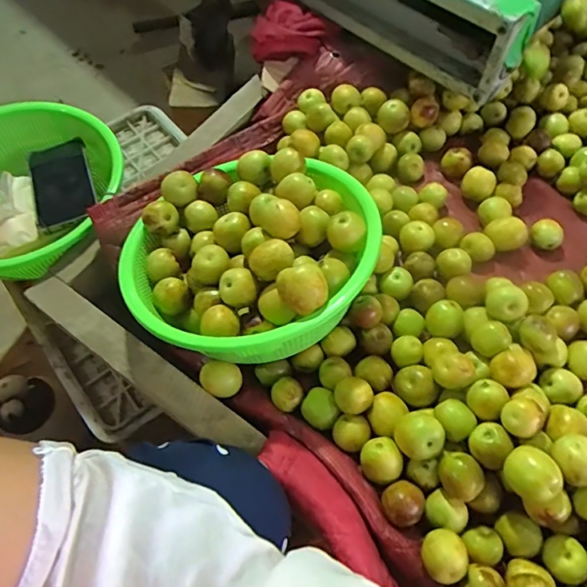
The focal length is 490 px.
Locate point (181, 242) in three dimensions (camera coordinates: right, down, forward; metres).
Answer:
(-0.125, -0.057, 0.545)

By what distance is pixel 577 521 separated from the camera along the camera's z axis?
0.427 m

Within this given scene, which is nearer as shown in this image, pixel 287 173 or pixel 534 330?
pixel 534 330

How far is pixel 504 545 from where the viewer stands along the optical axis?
427 millimetres

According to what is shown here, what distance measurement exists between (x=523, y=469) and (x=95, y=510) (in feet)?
1.083

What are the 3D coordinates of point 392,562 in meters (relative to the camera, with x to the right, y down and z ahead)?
(0.086, 0.235, 0.425)

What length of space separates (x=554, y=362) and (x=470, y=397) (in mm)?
109

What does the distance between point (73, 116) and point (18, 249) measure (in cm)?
21.0

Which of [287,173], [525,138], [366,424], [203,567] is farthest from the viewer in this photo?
[525,138]

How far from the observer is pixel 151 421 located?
568 mm

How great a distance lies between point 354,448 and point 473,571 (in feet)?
0.452

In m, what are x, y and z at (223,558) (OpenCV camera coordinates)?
(-0.040, 0.150, 0.275)

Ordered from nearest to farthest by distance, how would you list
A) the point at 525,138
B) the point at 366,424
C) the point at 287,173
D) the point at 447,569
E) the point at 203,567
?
the point at 203,567, the point at 447,569, the point at 366,424, the point at 287,173, the point at 525,138

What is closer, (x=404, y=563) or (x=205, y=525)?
(x=205, y=525)

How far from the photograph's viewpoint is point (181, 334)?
445 millimetres

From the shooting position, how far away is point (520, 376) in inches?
17.73

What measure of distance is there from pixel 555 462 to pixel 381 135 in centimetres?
44.0

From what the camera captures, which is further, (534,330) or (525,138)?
(525,138)

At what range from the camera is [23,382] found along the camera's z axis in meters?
0.702

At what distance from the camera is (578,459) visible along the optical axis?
1.307 feet

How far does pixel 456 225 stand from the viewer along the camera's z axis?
0.586m

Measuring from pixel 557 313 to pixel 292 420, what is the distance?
304 millimetres

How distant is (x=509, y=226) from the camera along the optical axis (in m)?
0.559
